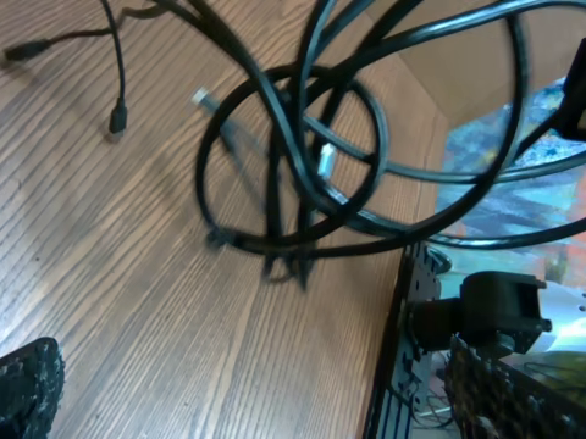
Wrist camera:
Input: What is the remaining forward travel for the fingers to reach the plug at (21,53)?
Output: Roughly 29.2 cm.
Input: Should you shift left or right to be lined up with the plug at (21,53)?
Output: For the plug at (21,53), it's left.
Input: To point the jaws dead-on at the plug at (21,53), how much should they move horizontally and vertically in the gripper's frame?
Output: Move 20.3 cm left and 5.3 cm up.
